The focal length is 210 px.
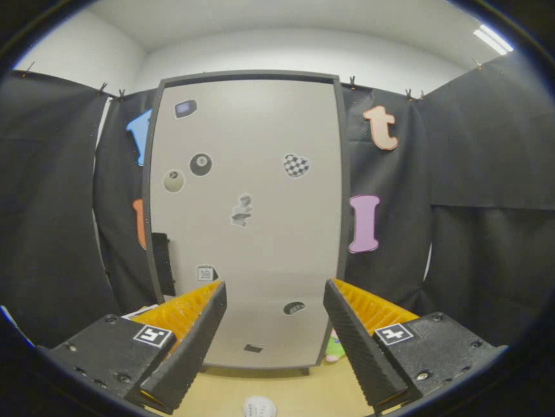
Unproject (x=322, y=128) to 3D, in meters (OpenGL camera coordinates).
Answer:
(0.087, 0.174, -0.361)

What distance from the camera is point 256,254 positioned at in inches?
14.43

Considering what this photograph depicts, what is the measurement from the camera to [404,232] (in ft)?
2.990

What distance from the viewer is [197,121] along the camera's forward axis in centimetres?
34.7

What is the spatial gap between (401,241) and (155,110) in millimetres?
1155

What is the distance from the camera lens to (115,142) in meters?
0.803

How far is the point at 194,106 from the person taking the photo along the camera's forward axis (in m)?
0.345

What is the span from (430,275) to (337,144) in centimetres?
108.5

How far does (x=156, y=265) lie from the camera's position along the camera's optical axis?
1.136ft

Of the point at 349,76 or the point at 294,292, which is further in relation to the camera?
the point at 349,76

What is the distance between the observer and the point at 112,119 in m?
0.793

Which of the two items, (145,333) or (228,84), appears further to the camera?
(228,84)

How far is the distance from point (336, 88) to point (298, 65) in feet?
2.804

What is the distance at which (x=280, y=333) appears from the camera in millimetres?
381

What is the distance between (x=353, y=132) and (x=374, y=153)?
0.153m

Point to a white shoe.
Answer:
(259, 411)

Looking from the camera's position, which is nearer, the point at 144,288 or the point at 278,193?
the point at 278,193

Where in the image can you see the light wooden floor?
(301,392)

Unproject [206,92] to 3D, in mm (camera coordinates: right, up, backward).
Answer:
(-144, 273, -345)
